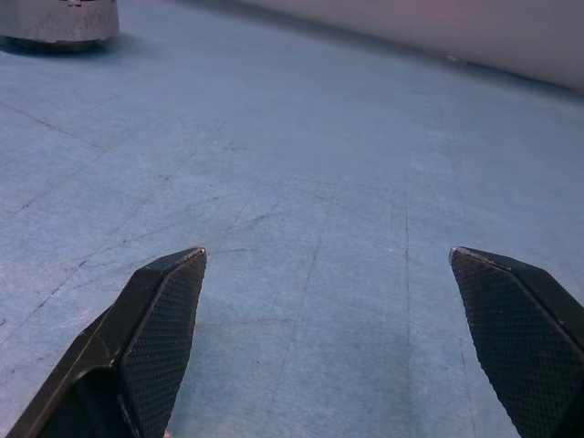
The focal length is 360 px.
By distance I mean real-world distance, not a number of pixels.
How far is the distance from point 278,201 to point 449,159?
139 millimetres

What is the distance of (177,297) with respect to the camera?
8.1cm

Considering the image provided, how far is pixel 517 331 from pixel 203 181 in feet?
0.465

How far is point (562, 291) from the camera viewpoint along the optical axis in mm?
72

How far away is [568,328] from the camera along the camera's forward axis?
6.2 cm

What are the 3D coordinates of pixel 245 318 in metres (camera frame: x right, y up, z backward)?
(-0.014, -0.034, -0.122)

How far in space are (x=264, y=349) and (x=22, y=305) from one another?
3.04 inches

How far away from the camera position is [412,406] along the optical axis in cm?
10.8

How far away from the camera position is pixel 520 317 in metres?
0.073

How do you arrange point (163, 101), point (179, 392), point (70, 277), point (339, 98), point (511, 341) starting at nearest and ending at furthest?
point (511, 341) < point (179, 392) < point (70, 277) < point (163, 101) < point (339, 98)

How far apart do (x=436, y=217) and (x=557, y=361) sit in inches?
5.17

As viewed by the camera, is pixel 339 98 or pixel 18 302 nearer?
pixel 18 302

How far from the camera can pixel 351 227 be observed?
17.0cm

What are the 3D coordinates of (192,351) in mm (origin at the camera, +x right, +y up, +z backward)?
(-29, -41, -109)

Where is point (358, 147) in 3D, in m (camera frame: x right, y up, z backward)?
(0.047, 0.046, -0.234)

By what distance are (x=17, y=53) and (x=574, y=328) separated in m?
0.347

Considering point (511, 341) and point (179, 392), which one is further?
point (179, 392)

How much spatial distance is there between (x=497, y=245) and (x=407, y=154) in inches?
3.38

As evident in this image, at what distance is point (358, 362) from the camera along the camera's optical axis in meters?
0.117

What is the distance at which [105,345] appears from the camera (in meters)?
0.061

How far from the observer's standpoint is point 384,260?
0.157 metres

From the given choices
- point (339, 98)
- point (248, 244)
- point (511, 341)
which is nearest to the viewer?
point (511, 341)

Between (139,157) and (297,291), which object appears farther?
(139,157)
